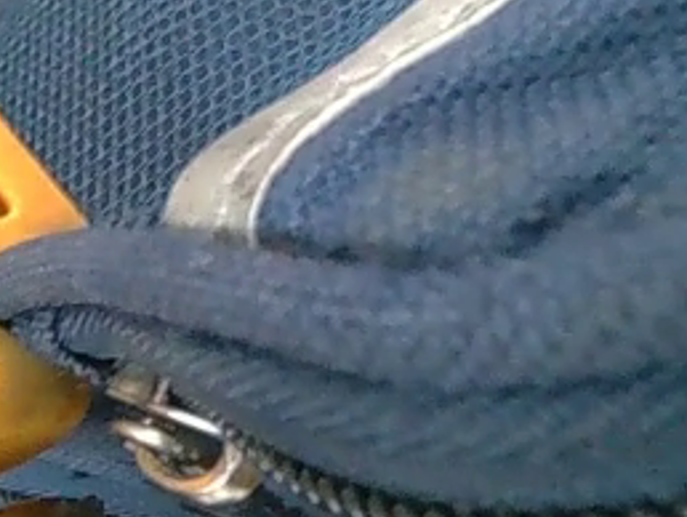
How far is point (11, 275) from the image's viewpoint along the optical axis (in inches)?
2.66

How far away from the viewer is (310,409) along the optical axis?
0.061 m

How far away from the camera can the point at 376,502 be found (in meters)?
0.064

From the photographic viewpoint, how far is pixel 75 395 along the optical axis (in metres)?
0.073

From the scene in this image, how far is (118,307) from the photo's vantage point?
0.211 feet

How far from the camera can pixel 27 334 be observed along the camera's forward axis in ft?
0.226

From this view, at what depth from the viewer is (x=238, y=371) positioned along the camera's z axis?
2.47 inches

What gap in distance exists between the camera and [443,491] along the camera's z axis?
60 mm

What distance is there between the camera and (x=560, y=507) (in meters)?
0.060
